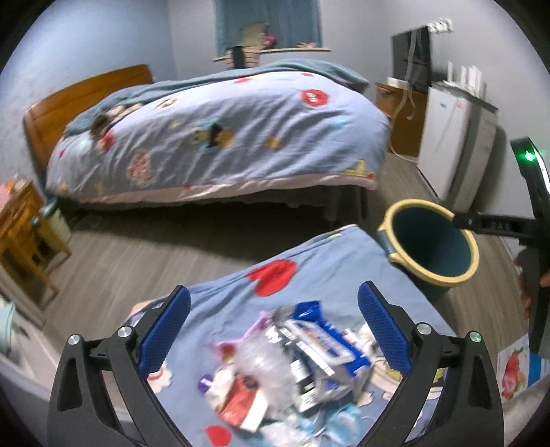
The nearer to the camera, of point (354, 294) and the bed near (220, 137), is point (354, 294).
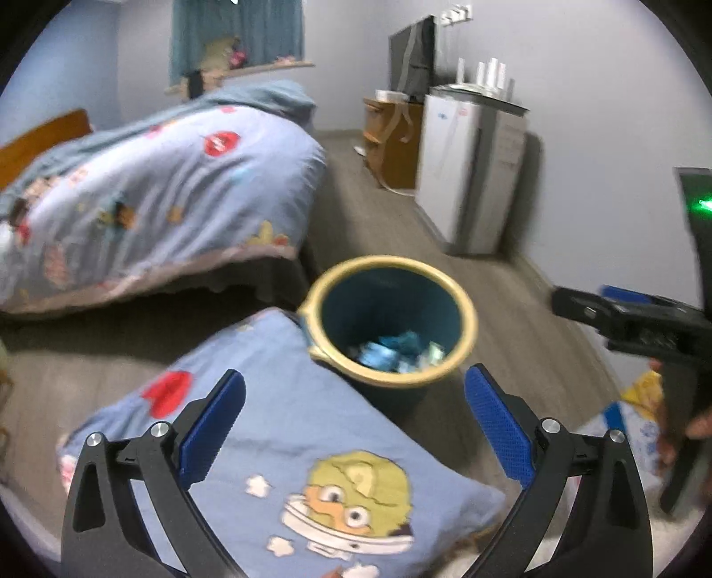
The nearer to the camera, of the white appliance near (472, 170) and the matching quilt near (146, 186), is the matching quilt.
